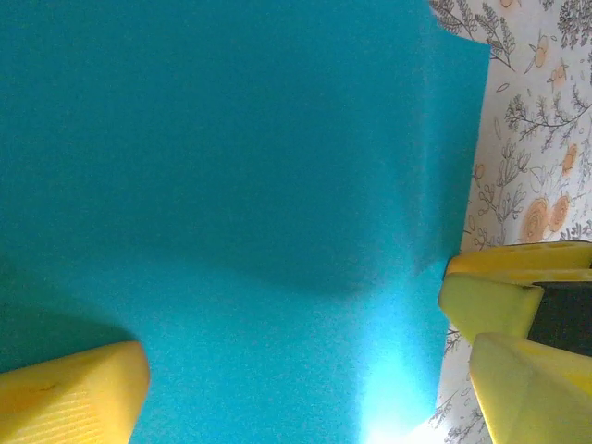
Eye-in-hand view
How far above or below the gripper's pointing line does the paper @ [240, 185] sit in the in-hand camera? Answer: 0.038 m up
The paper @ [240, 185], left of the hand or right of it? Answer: left
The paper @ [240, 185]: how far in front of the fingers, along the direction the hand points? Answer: 0.023 m
